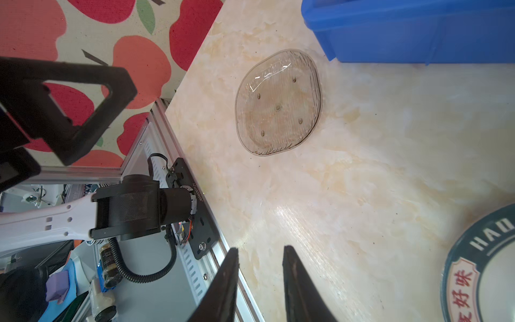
Needed: the hand-frame displacement taking the fingertips to the blue plastic bin @ column 426, row 31. Answer in m. Roughly is fine. Reply in plain English.

0.14 metres right, 0.11 metres up and 0.12 metres forward from the fingertips.

What forward advance puts the fingertips level with the lettered plate @ column 474, row 248? Answer in m. Roughly is fine. Reply in plain English.

0.04 metres more.

In the photo, does the lettered plate @ column 474, row 248 appear to the left of the hand? (yes/no)

no

